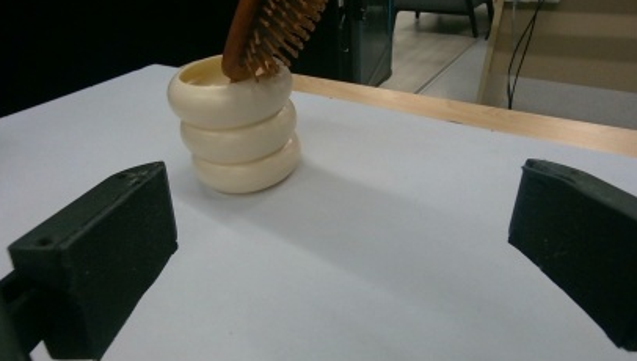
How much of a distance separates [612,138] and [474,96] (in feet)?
5.968

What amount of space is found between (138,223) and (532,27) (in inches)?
60.00

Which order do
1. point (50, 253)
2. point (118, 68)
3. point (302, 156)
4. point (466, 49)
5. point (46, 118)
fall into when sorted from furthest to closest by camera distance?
point (466, 49) > point (118, 68) > point (46, 118) > point (302, 156) > point (50, 253)

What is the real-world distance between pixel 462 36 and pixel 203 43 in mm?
2495

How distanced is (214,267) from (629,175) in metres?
0.345

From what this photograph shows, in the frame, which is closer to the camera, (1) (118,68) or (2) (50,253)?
(2) (50,253)

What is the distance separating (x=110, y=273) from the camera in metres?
0.068

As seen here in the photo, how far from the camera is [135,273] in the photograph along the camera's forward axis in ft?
0.250

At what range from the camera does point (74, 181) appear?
1.128ft

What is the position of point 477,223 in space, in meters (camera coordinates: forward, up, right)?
(0.255, -0.032, 0.119)

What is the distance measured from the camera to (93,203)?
2.75 inches

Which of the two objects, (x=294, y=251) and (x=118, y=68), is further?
(x=118, y=68)

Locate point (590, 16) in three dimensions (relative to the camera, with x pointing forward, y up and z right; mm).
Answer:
(1131, 549, 911)

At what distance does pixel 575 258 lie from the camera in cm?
7.5

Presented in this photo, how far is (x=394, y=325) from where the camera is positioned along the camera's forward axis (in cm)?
19.7

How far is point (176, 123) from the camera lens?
0.432 metres

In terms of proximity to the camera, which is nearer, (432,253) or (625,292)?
(625,292)

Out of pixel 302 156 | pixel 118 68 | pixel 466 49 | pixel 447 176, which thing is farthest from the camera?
pixel 466 49

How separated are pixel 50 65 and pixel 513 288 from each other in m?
1.339

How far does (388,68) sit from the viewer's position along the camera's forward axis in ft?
7.213

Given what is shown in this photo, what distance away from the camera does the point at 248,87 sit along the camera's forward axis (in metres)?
0.252

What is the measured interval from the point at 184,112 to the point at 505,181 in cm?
27.1

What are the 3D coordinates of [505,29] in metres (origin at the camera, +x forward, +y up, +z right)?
(1.291, 0.579, 0.717)
